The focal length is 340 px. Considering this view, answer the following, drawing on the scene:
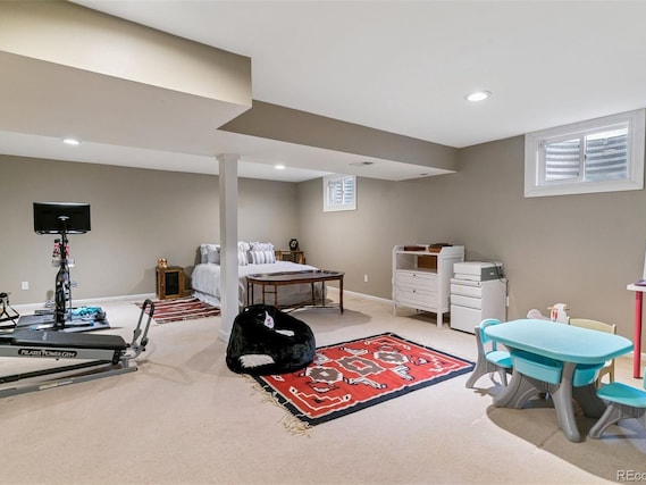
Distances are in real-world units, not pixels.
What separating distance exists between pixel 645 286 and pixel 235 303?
152 inches

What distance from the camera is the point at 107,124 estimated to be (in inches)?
102

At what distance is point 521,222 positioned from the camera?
415 cm

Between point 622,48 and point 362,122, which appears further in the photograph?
point 362,122

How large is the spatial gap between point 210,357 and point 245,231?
4.44 metres

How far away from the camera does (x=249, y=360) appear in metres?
3.04

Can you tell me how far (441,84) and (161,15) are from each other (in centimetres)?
197

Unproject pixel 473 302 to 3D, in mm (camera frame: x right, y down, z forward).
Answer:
(1826, 726, 4111)

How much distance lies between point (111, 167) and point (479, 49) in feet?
20.6

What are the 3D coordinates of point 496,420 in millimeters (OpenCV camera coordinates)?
(1160, 1188, 2269)

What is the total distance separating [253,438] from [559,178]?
159 inches

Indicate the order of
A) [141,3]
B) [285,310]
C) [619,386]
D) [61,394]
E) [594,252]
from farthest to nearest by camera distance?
[285,310]
[594,252]
[61,394]
[619,386]
[141,3]

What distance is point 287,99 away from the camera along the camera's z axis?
118 inches

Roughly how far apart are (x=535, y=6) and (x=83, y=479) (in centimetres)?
332

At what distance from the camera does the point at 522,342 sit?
218 centimetres

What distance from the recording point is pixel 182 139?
10.1ft

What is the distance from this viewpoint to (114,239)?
20.5 ft

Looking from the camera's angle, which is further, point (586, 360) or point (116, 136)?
point (116, 136)

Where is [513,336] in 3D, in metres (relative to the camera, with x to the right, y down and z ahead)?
(1.29, 0.63, 2.29)

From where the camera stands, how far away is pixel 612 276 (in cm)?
346

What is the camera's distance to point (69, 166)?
5.87 m

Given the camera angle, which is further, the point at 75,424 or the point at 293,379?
the point at 293,379

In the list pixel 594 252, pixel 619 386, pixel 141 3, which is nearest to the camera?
pixel 141 3
